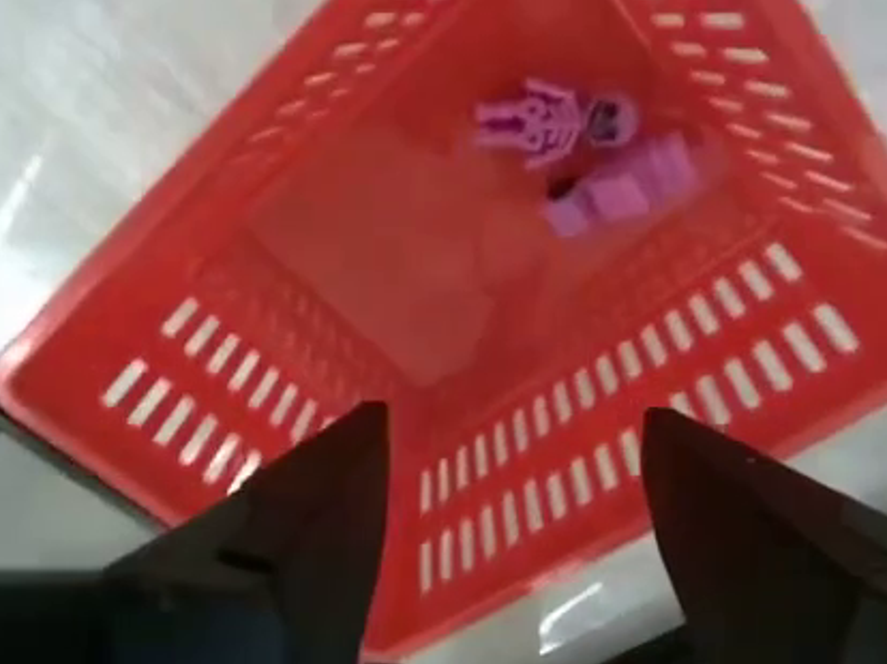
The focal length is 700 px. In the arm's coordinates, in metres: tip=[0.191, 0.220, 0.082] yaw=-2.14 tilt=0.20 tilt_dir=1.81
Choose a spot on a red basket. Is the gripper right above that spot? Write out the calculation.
Red basket: at (472, 313)
Going straight down, the gripper lands at: (536, 262)
Error right in the image: about -0.015 m
Error up in the image: about -0.016 m
Image right, in the arm's axes = (cos(yaw), sin(yaw)) = (cos(-2.14), sin(-2.14)) = (-0.539, -0.842)
Image up, in the arm's axes = (-sin(yaw), cos(yaw)) = (0.842, -0.539)
Move = error right * image right + error up * image up = -0.015 * (-0.539, -0.842) + (-0.016) * (0.842, -0.539) = (-0.005, 0.021) m
Target = tip + move = (0.191, 0.220) + (-0.005, 0.021) = (0.186, 0.241) m
Distance to move = sqrt((-0.005)^2 + 0.021^2) = 0.022 m
Lined up (within 0.02 m)? 0.022 >= 0.02, so no
